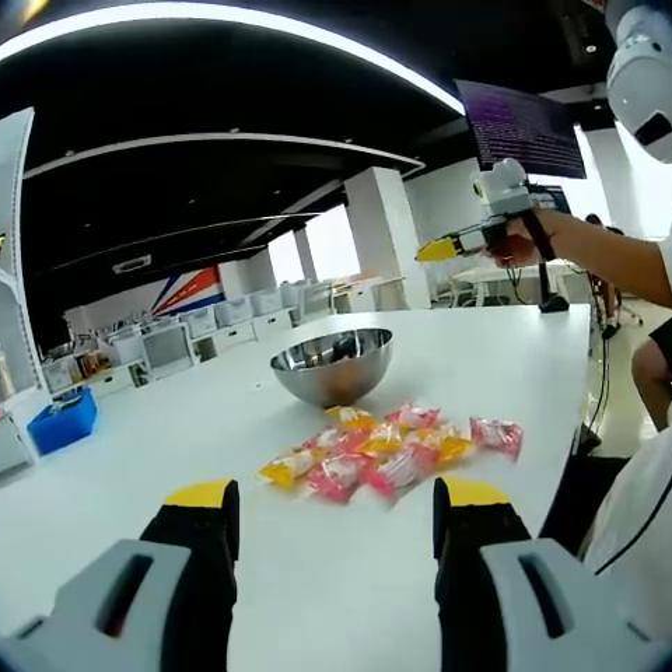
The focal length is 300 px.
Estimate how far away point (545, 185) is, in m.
0.82
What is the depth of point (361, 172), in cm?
418.2
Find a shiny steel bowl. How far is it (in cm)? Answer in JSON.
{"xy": [331, 370], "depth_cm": 37.8}
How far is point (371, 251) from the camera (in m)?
4.53
